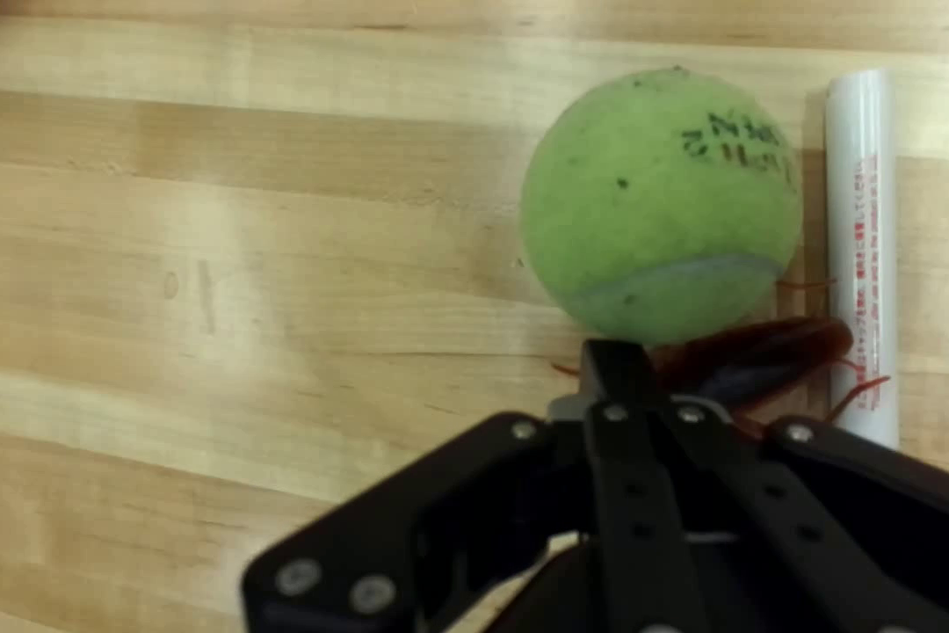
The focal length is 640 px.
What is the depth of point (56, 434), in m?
0.252
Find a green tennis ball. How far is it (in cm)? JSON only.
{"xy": [660, 203], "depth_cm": 12.5}
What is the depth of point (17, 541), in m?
0.265
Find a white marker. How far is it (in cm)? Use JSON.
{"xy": [859, 212], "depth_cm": 16.1}
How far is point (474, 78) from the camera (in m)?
0.196
